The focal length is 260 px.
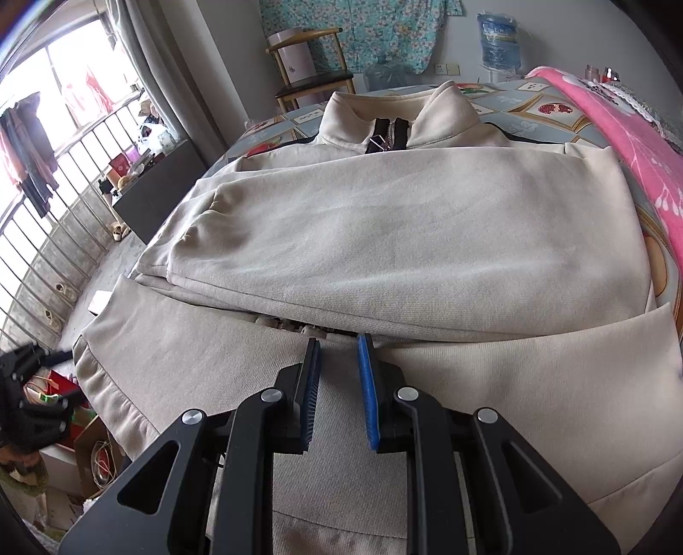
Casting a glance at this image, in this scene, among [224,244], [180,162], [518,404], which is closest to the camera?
[518,404]

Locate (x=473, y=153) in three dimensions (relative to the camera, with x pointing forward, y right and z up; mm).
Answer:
(185, 112, 111)

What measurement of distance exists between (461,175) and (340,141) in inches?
6.25

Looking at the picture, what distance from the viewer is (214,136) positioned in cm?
146.5

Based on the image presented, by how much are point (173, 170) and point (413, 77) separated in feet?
5.624

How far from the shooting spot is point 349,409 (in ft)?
0.354

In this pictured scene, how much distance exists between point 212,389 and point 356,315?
91mm

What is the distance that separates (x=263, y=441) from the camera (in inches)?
2.38

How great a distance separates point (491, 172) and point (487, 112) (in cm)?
24.5

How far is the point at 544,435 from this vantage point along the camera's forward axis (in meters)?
0.074

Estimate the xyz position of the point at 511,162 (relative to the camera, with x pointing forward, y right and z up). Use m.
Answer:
(0.168, 0.139, 0.101)

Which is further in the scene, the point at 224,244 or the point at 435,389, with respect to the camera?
the point at 224,244

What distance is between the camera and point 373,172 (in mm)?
206

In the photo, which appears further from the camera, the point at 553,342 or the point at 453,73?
the point at 453,73

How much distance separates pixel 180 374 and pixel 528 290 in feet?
0.671

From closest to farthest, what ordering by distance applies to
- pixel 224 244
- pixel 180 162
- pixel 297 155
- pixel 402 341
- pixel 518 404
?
1. pixel 518 404
2. pixel 402 341
3. pixel 224 244
4. pixel 297 155
5. pixel 180 162

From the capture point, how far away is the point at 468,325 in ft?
0.375

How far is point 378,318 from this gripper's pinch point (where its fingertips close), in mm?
26

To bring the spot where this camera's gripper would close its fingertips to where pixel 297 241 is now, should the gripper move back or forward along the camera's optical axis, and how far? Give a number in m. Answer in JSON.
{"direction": "forward", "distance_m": 0.052}

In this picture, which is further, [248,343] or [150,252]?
[150,252]

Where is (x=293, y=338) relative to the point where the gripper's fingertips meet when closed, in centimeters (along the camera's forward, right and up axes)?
(0.9, -2.7, 0.8)

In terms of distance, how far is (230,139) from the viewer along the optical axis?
157.8 cm

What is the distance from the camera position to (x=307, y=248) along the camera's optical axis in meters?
0.173

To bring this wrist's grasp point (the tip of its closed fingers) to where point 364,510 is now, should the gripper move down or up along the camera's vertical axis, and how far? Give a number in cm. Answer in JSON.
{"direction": "down", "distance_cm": 5.4}

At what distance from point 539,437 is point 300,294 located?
142mm

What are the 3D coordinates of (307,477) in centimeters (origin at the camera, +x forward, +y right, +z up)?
(9.1, -1.5, -8.3)

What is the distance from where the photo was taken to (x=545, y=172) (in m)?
0.153
